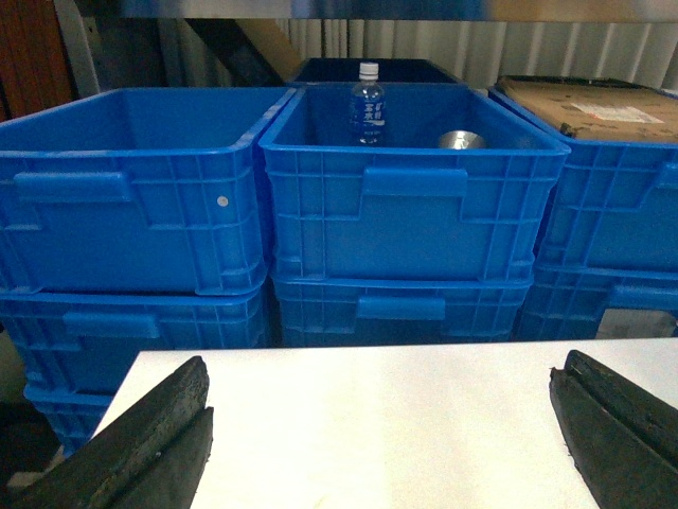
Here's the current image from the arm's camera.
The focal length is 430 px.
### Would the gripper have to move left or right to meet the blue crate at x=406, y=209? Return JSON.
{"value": "right"}

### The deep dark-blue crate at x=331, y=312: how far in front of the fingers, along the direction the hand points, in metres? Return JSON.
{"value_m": 0.346}

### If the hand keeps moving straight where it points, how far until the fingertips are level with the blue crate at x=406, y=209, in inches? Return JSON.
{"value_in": 13.5}

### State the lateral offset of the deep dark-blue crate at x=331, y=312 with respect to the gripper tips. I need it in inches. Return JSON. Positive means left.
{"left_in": 1.1}

